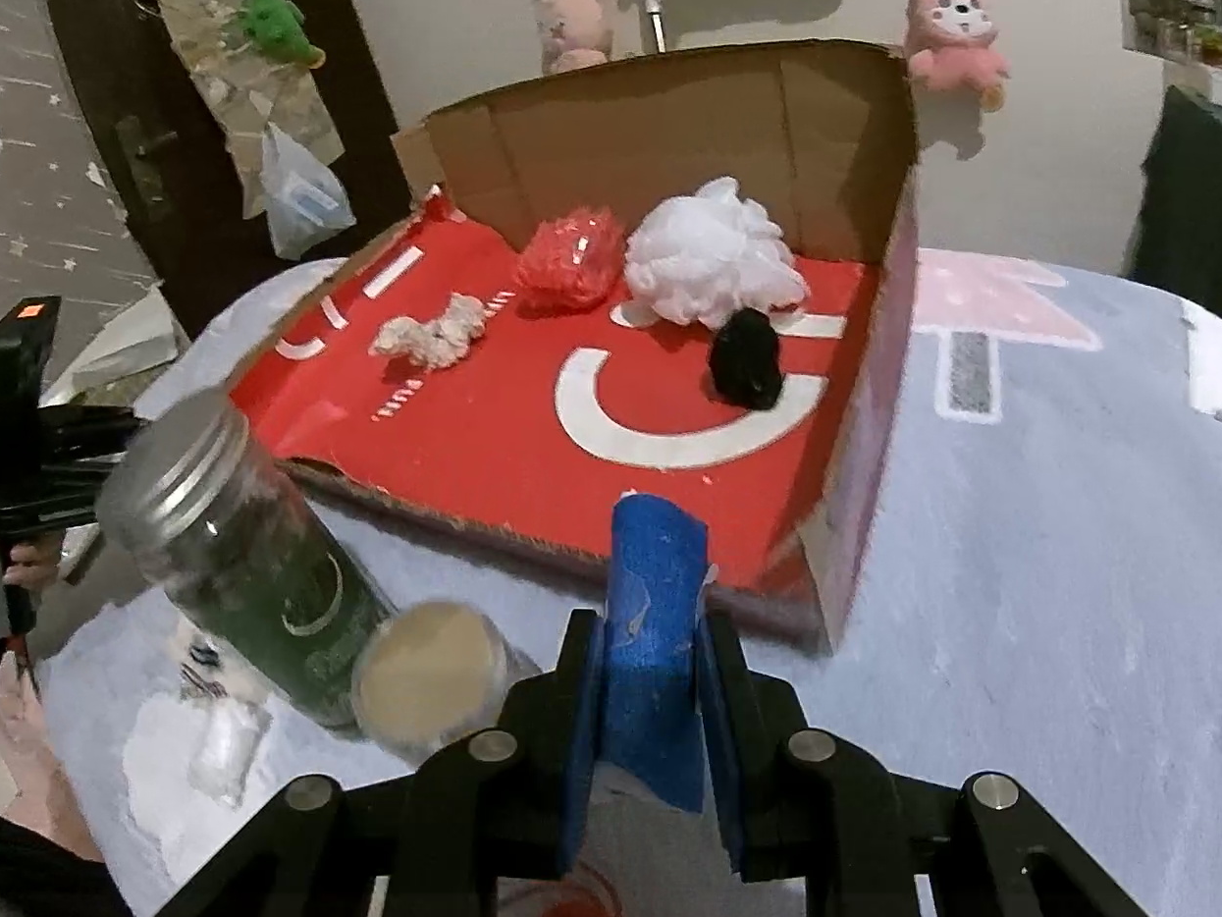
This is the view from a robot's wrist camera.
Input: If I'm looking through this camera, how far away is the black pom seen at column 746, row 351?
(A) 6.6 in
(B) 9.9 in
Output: B
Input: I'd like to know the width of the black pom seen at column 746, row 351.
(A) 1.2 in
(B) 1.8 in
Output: A
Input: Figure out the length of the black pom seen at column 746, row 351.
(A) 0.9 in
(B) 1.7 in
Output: B
